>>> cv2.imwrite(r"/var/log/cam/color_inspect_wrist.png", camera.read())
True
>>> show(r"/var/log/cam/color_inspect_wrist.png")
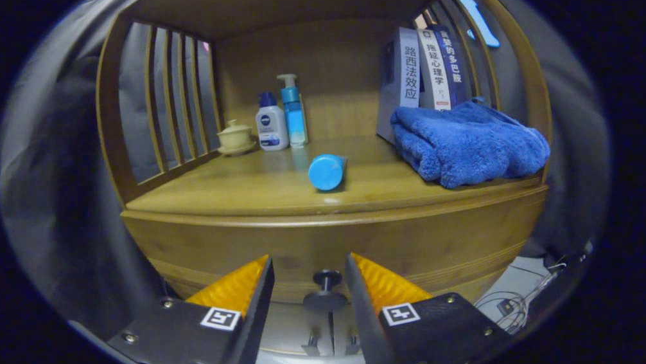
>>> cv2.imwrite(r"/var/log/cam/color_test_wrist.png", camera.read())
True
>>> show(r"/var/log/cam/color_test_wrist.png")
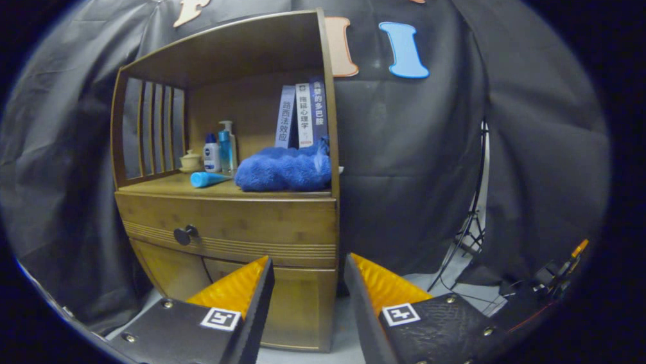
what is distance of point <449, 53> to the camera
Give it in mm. about 595mm
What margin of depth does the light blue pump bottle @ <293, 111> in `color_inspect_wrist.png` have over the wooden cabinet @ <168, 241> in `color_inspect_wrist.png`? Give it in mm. about 224mm
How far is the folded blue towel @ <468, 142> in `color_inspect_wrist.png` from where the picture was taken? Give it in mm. about 149mm
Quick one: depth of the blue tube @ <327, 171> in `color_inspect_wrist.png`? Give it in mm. about 188mm
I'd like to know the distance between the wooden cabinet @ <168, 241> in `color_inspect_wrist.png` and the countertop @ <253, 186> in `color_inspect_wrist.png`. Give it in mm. about 128mm
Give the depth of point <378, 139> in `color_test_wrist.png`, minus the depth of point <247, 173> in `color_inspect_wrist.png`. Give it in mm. 428mm
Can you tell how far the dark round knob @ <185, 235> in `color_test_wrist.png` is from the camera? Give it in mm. about 311mm
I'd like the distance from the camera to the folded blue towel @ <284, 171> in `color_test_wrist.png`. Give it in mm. about 321mm
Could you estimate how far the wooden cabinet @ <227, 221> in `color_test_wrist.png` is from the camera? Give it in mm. about 339mm
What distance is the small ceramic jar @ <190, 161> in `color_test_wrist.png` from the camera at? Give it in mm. about 602mm
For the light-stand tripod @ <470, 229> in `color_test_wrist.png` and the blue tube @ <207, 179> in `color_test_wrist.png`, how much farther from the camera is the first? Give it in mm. about 524mm
